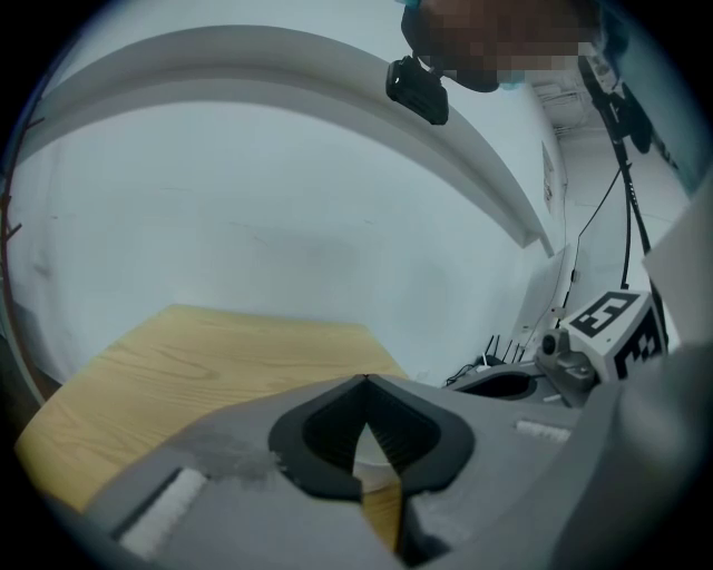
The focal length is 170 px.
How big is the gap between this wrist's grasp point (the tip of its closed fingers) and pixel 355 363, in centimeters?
24.8

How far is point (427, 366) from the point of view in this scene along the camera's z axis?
2.540 ft

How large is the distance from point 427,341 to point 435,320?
106 millimetres

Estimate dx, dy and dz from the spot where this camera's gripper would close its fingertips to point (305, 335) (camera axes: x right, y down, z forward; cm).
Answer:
(-13.7, 6.7, 28.2)

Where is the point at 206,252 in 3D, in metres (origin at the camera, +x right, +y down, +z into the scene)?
(-0.390, -0.089, 0.341)

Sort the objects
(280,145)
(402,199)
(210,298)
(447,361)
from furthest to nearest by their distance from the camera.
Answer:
(447,361)
(402,199)
(210,298)
(280,145)

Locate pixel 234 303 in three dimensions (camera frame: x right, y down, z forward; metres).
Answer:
(-0.340, 0.046, 0.399)

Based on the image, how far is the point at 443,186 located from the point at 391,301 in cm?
48.6

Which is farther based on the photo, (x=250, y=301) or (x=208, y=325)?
(x=250, y=301)

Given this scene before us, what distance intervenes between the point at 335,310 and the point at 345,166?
0.426m

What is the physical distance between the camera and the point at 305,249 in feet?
1.437

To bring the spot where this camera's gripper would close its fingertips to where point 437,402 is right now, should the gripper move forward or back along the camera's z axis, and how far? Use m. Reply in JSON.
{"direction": "back", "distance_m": 0.047}

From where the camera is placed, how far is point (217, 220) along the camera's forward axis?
334mm

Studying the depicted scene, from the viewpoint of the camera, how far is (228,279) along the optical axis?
1.249 ft

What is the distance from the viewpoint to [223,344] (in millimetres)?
269

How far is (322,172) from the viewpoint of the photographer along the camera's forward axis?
39.8 centimetres

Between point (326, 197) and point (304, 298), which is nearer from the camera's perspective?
point (326, 197)

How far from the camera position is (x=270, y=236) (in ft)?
1.297

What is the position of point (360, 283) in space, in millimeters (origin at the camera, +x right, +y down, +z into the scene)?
(5, -10, 522)

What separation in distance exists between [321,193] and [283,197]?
100 mm

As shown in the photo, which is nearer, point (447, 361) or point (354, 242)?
point (354, 242)

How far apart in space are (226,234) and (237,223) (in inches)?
1.60

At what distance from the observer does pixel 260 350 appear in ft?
0.963

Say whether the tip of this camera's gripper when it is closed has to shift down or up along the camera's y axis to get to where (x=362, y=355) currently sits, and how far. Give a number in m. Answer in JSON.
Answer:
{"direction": "down", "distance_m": 0.104}

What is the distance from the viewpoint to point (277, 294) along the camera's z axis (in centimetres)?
43.9

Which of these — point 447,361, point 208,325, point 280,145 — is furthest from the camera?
point 447,361

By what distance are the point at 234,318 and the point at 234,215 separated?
26.3 cm
